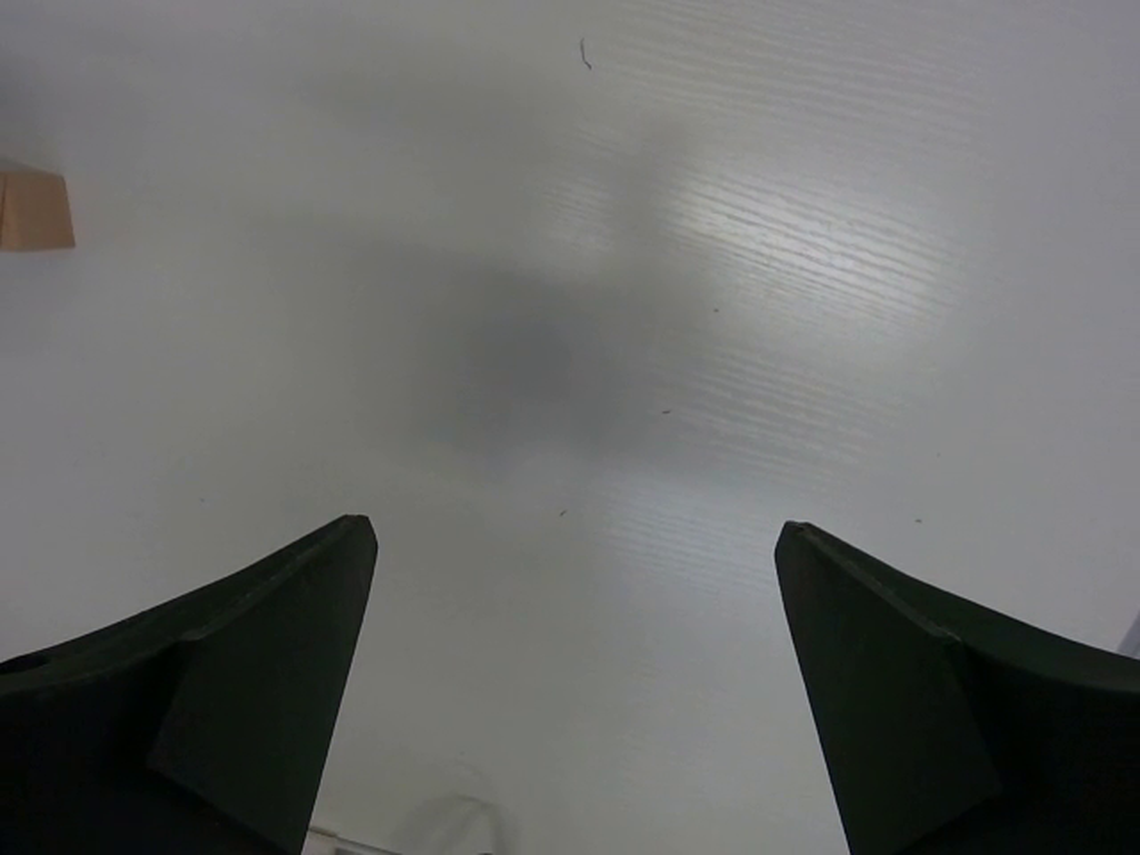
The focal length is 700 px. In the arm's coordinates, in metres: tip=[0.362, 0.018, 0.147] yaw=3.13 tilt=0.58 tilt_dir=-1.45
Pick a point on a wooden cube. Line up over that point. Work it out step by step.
Wooden cube: at (32, 196)
Going straight down, the gripper lands at: (605, 382)
Error right in the image ≈ -0.232 m
Error up in the image ≈ 0.077 m
Image right, in the arm's axes = (cos(yaw), sin(yaw)) = (cos(3.13), sin(3.13)) = (-1.000, 0.012)
Image up, in the arm's axes = (-sin(yaw), cos(yaw)) = (-0.012, -1.000)
Move = error right × image right + error up × image up = -0.232 × (-1.000, 0.012) + 0.077 × (-0.012, -1.000) = (0.231, -0.080) m
Goal = tip + move = (0.362, 0.018) + (0.231, -0.080) = (0.593, -0.062) m
Distance to move = √(0.231² + (-0.080)²) = 0.244 m
Lined up already (within 0.02 m)? 0.244 ≥ 0.02, so no
